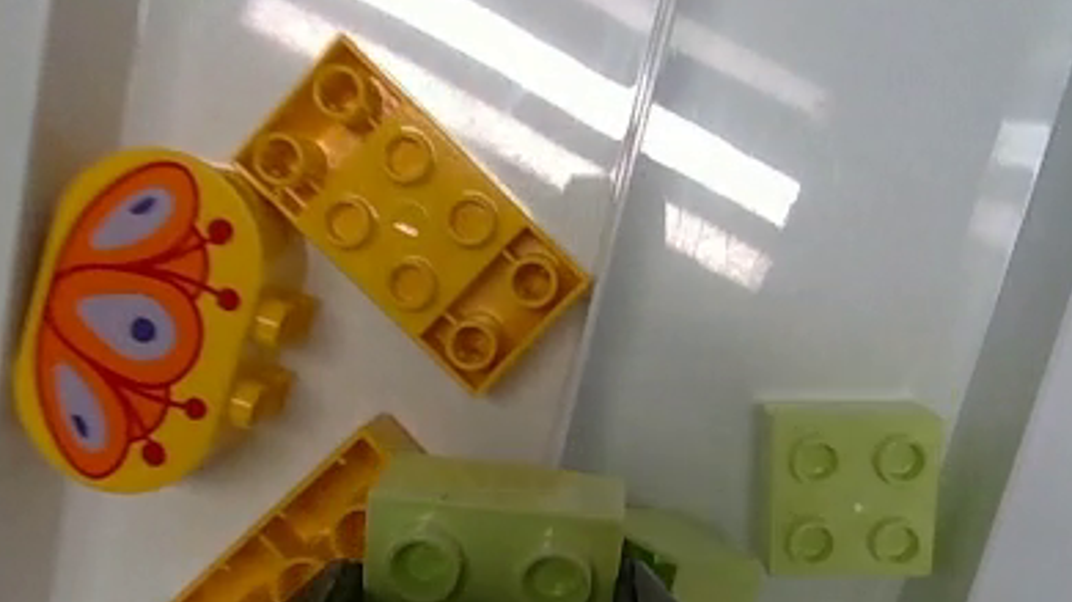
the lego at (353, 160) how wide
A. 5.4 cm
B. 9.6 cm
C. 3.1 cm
C.
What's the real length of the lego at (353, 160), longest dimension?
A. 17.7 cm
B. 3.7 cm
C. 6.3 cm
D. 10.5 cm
C.
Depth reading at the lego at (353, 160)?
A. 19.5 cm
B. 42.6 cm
A.
